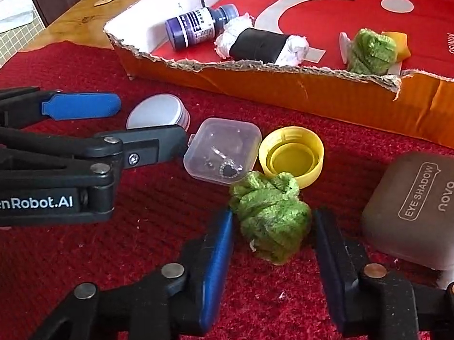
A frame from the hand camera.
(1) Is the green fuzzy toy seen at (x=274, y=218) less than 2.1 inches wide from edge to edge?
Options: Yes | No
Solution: Yes
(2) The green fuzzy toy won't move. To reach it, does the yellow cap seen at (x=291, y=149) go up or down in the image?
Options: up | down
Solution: down
